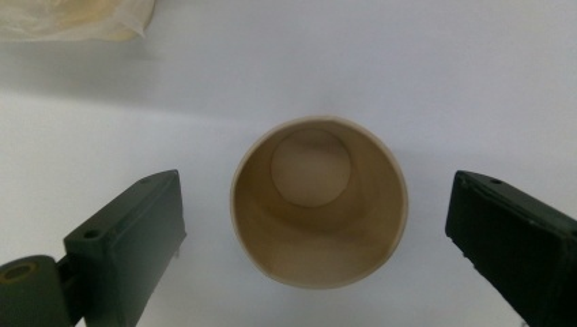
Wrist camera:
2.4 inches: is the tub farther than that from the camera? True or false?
true
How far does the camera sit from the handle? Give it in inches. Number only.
not found
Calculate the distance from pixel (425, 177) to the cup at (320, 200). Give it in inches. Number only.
2.8
